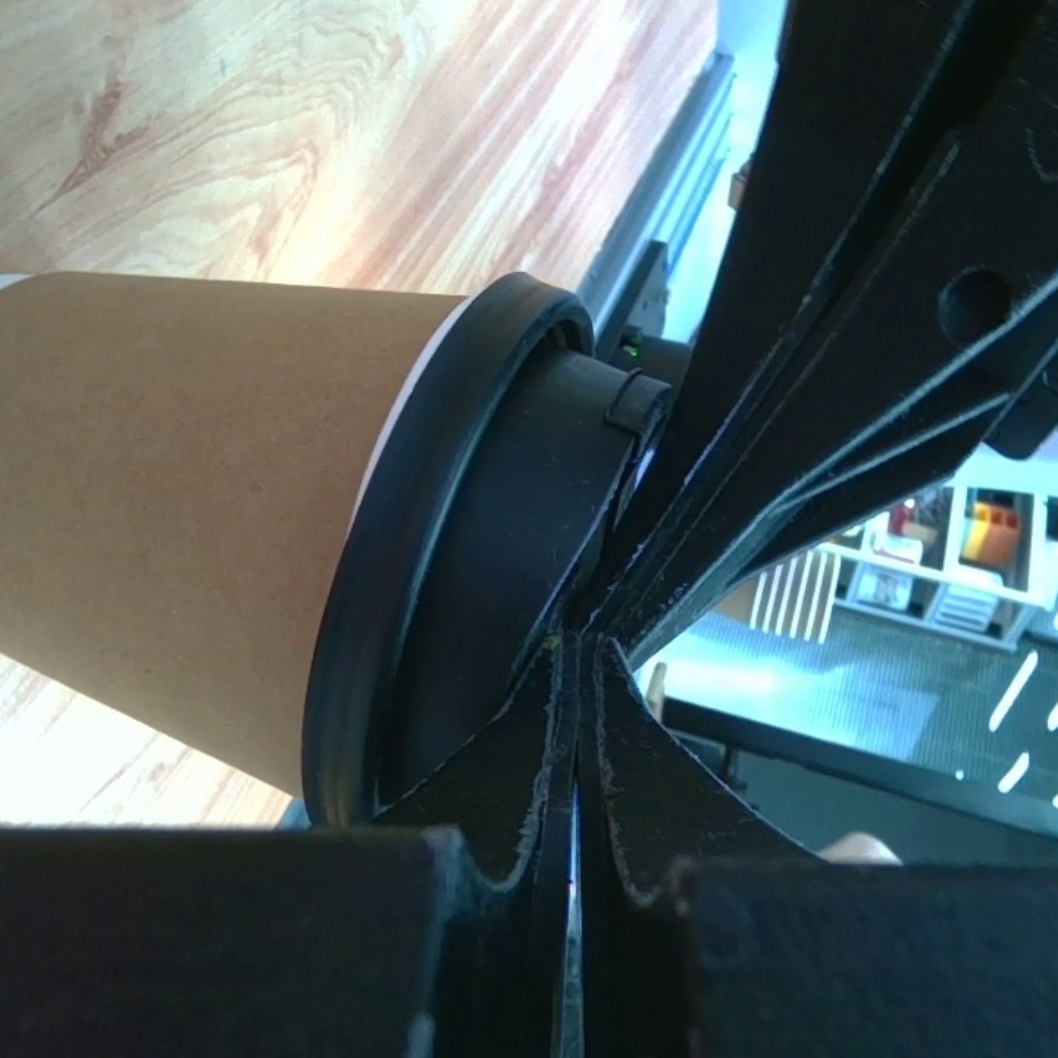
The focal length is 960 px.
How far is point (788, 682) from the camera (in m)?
4.230
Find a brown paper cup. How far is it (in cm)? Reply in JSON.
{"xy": [118, 431], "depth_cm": 12.9}
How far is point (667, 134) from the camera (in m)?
0.586
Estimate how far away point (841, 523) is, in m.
0.171
